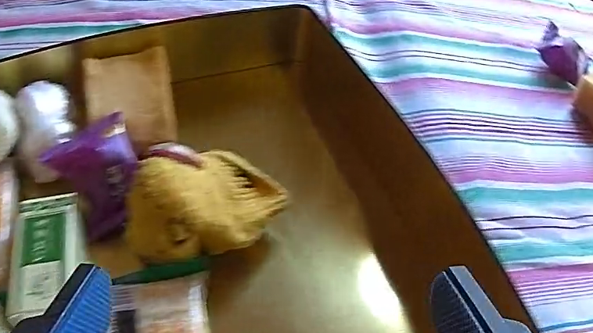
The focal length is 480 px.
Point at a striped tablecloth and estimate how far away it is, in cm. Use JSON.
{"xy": [587, 216], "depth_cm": 27.2}
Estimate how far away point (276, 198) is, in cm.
24.7
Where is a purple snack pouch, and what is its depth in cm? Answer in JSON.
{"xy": [96, 166], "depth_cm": 24.6}
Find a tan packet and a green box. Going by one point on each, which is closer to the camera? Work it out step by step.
Tan packet: at (125, 92), depth: about 29.2 cm
Green box: at (41, 256), depth: about 20.3 cm
Comparison: 20.3 < 29.2
Closer: green box
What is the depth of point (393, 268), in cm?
24.6
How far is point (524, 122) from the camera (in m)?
0.34
